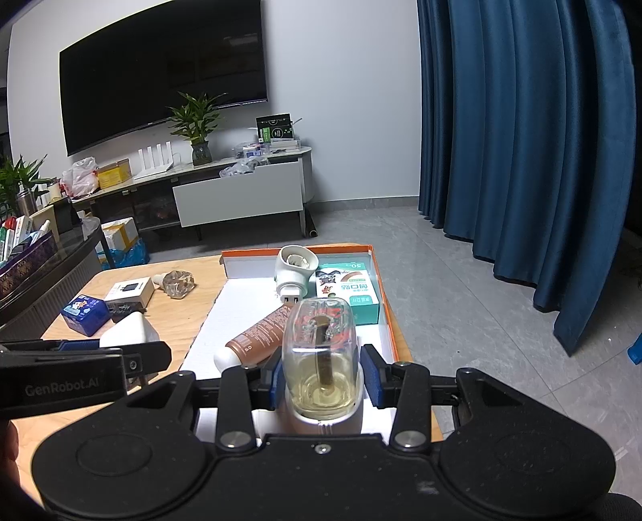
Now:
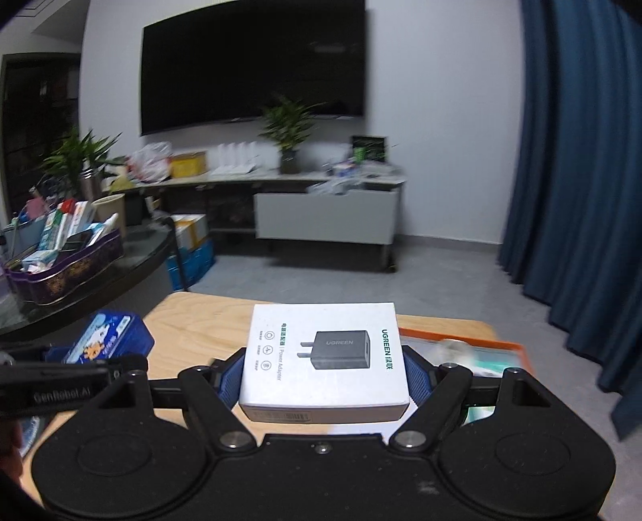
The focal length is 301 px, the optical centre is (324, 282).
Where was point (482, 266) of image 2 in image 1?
[403, 218]
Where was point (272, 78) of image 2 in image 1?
[178, 79]
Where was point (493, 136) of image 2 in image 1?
[395, 95]
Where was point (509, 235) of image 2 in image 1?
[425, 186]
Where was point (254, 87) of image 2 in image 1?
[163, 91]
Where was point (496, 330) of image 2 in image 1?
[418, 272]
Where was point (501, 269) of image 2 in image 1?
[421, 218]
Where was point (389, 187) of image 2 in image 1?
[294, 157]
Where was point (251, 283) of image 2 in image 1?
hidden
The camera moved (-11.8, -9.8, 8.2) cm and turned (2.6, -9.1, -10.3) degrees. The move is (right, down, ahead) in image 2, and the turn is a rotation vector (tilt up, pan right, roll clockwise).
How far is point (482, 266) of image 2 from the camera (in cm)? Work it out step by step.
Same point in image 1: (403, 218)
Lens distortion: too large to triangulate
Estimated depth ≈ 157.8 cm
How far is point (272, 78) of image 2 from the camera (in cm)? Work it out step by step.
Same point in image 1: (178, 79)
Lens distortion: too large to triangulate
Estimated depth ≈ 133.1 cm
